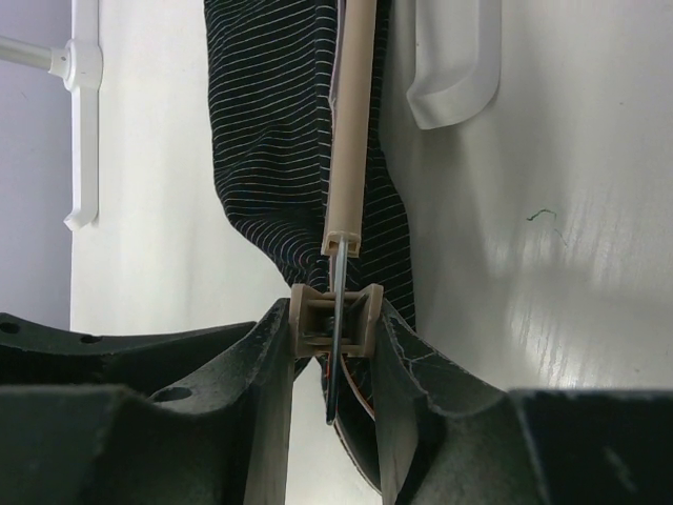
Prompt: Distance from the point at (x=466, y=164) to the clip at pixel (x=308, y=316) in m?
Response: 0.104

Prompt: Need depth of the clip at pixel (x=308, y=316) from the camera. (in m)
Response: 0.136

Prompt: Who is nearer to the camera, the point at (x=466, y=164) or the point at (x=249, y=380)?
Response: point at (x=249, y=380)

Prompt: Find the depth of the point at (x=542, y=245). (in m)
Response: 0.173

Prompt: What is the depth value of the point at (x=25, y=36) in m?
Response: 0.585

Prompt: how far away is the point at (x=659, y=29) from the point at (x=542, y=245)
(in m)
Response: 0.079

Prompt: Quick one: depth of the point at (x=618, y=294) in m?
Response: 0.155

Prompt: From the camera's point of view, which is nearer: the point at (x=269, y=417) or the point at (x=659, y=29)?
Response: point at (x=269, y=417)

